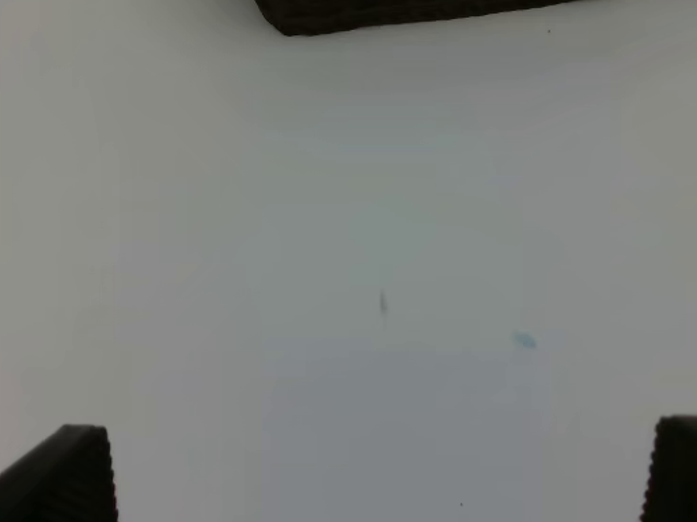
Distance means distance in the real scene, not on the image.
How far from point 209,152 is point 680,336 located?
0.268 m

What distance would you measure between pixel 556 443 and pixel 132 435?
0.625 feet

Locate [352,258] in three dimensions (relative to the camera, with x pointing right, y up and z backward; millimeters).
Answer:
(2, 1, -431)

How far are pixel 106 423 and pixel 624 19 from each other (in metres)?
0.403

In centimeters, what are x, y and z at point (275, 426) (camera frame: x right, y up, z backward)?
(-3.3, -7.5, -37.9)

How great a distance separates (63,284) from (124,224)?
45 mm

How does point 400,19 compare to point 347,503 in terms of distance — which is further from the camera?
point 400,19

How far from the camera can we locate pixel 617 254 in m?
0.434

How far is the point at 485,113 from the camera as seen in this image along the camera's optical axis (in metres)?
0.491

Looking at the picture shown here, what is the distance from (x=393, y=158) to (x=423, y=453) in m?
0.175

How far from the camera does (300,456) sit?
0.371 m

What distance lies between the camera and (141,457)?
1.216ft

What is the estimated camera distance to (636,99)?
19.60 inches

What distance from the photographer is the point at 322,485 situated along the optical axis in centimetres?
36.4

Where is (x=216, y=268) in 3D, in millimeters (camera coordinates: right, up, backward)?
(-68, -4, -427)

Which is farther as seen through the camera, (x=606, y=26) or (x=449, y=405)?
(x=606, y=26)

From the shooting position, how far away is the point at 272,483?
0.364 m

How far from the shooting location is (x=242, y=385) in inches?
15.37

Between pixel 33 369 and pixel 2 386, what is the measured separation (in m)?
0.015

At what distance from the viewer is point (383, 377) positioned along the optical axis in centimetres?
39.3
